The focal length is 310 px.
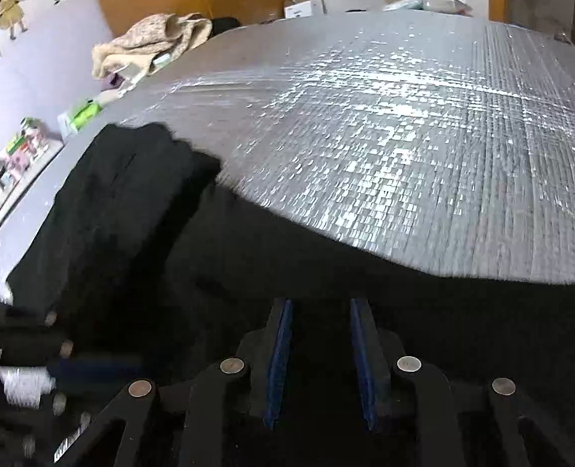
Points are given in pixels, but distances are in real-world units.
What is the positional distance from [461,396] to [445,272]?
77mm

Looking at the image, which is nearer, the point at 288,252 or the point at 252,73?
the point at 288,252

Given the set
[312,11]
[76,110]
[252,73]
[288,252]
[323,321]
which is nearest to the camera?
[323,321]

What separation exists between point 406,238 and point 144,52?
1028 millimetres

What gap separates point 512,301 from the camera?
0.356 feet

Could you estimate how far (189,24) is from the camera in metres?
0.782

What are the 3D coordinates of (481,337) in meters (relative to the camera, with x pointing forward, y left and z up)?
(0.104, -0.078, -0.044)

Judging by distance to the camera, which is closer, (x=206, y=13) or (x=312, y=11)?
(x=206, y=13)

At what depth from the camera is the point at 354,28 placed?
1.240ft

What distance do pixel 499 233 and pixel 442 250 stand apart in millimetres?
34

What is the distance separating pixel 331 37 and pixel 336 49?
0.062m

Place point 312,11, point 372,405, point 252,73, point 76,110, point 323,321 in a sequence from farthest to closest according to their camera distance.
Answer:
point 312,11 → point 76,110 → point 252,73 → point 323,321 → point 372,405

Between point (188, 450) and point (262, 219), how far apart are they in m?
0.130

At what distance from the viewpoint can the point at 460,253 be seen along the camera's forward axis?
0.437 feet

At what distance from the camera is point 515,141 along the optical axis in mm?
165

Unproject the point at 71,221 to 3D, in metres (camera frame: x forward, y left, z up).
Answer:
(0.208, 0.177, 0.008)

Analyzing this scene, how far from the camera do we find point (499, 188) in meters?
0.148

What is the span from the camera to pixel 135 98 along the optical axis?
449mm

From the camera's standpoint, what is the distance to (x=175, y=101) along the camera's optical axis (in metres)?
0.357

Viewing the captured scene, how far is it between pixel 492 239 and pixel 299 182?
11.9cm

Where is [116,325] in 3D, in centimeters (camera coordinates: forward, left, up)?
(14.7, 9.5, -5.0)

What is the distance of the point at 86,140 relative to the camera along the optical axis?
1.366 ft

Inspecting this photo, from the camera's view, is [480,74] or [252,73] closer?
[480,74]
